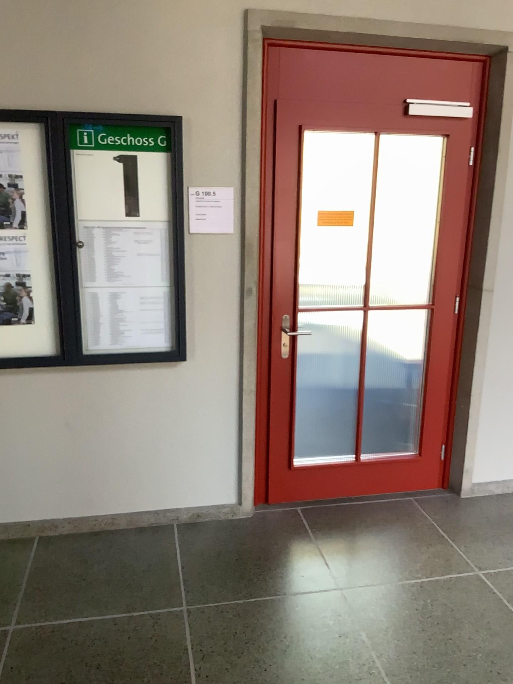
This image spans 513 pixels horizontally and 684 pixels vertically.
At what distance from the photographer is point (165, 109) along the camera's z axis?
2562 millimetres

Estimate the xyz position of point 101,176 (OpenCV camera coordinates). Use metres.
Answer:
(-0.69, -0.71, 2.57)

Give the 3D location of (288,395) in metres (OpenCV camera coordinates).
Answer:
(0.18, 0.32, 3.04)

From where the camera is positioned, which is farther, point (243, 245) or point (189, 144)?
point (243, 245)

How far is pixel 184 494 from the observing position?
3.02 m

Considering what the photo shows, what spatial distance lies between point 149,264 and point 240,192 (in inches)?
21.9

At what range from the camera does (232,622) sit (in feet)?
7.46

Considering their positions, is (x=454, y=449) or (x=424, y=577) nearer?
(x=424, y=577)

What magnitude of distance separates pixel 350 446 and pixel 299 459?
0.98ft

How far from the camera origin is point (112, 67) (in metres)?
2.48

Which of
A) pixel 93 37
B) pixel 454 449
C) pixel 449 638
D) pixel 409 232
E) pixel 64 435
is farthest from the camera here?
pixel 454 449

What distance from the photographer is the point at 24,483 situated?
2.83 metres

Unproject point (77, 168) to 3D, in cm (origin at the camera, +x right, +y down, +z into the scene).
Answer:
(-79, -74, 253)

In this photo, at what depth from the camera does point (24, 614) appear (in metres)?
2.30

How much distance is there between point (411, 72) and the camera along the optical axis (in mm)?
2828

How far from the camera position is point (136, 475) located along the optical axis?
2.94 metres

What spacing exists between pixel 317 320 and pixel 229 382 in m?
0.56

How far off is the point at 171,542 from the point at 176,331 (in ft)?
3.38

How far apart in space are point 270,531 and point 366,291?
1335 mm

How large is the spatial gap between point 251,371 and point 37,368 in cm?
105

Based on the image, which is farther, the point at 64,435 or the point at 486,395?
the point at 486,395

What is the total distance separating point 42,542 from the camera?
277 cm

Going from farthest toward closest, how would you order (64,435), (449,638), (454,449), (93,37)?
(454,449)
(64,435)
(93,37)
(449,638)
